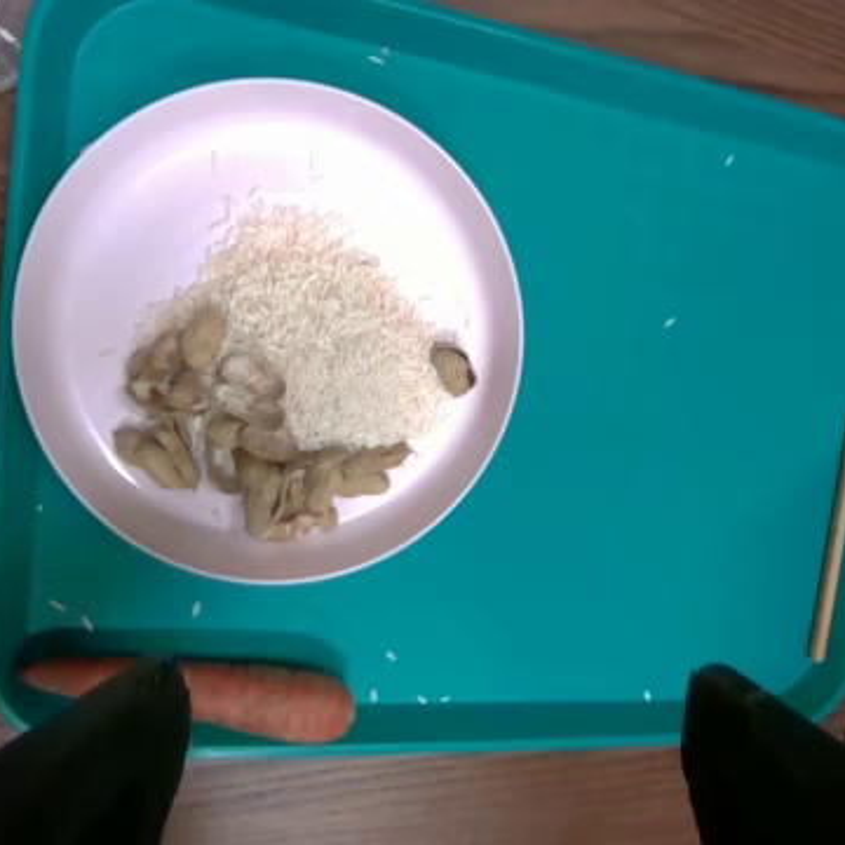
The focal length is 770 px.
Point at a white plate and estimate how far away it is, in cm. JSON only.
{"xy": [278, 142], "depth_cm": 28.3}
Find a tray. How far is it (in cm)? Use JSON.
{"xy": [616, 571], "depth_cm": 36.1}
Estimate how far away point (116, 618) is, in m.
0.298
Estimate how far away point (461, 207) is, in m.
0.297
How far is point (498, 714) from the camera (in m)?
0.351
